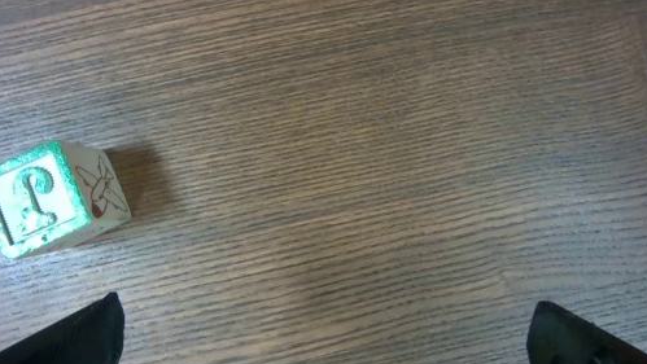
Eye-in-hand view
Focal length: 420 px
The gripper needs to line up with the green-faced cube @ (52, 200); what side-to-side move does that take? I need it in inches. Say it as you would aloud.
Left by three inches.
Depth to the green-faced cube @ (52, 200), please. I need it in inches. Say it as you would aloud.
Five inches.
